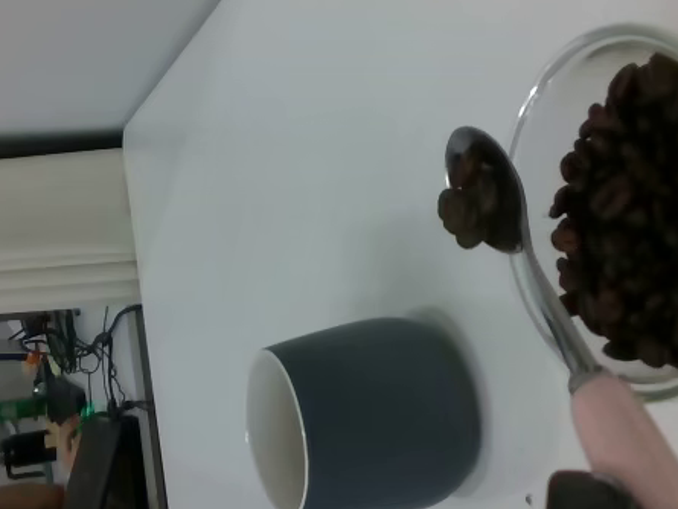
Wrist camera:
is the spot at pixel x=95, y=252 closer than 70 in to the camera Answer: yes
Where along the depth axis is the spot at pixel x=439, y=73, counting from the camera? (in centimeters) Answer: 43.2
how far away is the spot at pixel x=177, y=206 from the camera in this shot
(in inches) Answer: 33.5
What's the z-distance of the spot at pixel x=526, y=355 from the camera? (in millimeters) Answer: 393
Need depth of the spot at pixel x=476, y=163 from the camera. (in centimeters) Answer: 19.5
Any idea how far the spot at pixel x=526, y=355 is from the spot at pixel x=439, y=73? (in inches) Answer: 5.3
